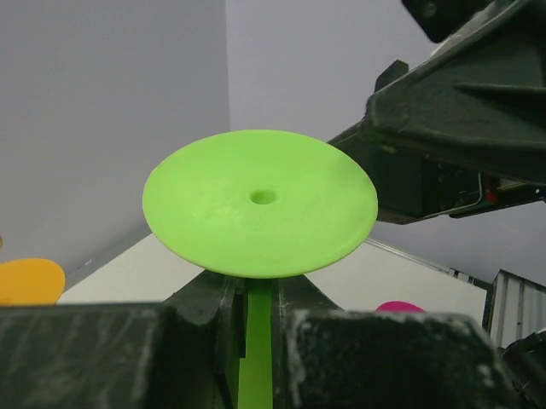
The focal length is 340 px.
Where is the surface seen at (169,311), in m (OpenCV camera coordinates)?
(-0.012, 0.011, 0.037)

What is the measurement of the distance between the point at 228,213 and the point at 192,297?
30 millimetres

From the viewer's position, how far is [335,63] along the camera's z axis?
699mm

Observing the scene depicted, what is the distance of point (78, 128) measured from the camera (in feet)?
1.940

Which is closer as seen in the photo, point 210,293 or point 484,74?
point 210,293

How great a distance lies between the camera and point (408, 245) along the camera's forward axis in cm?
79.8

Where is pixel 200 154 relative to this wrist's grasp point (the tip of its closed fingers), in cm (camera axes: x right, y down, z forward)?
(-2.3, -3.6, -2.7)

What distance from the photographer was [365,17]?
2.070 feet

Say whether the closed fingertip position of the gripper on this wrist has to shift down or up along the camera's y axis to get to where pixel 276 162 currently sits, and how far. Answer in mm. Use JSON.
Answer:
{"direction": "up", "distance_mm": 33}

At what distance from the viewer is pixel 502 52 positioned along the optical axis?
12.0cm

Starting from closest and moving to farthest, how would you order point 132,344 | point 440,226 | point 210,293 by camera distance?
point 132,344, point 210,293, point 440,226

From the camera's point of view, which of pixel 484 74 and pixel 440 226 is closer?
pixel 484 74

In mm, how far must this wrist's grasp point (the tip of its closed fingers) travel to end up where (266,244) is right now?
55

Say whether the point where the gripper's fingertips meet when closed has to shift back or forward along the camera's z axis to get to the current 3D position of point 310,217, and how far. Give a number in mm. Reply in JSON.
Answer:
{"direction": "back", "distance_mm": 47}

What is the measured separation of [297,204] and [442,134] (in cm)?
5.0

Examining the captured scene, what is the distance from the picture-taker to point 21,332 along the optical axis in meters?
0.032

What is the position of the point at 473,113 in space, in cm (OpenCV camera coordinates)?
(6.6, -3.1, 11.0)

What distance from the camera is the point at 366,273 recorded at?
70.9cm

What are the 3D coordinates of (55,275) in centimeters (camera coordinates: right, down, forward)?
(-15.3, 4.7, 22.9)

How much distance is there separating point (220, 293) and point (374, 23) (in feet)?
2.252

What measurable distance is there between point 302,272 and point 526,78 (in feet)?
0.351

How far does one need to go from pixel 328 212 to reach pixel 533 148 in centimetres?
7.0

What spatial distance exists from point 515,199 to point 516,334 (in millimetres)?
602

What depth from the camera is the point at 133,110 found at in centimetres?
67.2

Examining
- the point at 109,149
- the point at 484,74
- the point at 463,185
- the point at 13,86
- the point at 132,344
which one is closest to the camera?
the point at 132,344

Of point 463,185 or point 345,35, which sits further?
point 345,35

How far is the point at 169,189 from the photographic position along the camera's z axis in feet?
0.357
